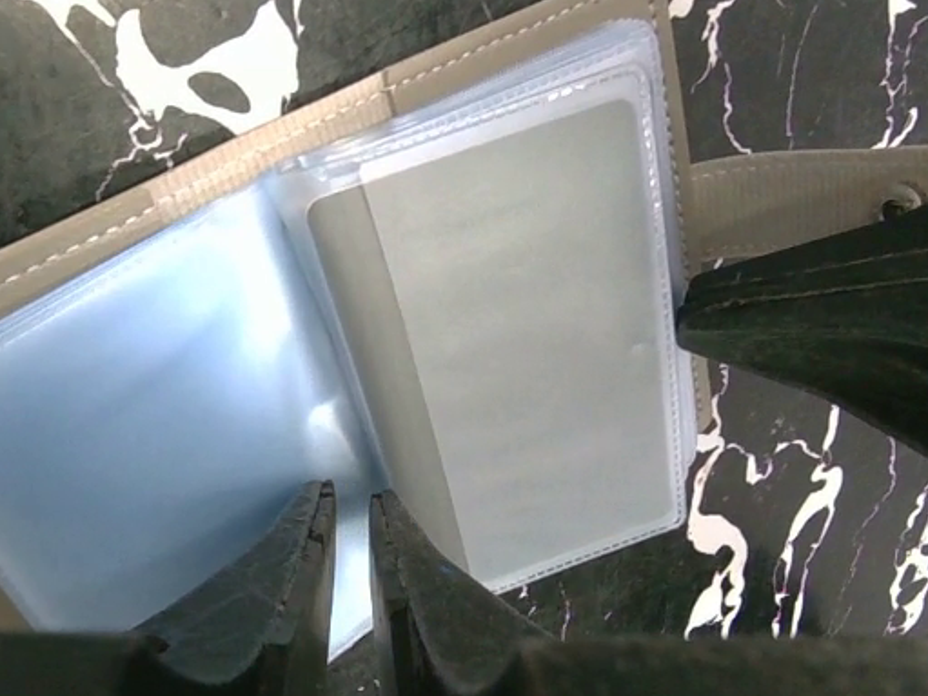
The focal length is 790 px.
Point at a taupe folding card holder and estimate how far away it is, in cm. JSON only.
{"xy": [360, 308], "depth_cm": 12.8}
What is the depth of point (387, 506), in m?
0.130
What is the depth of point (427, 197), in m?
0.121
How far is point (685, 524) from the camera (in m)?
0.211
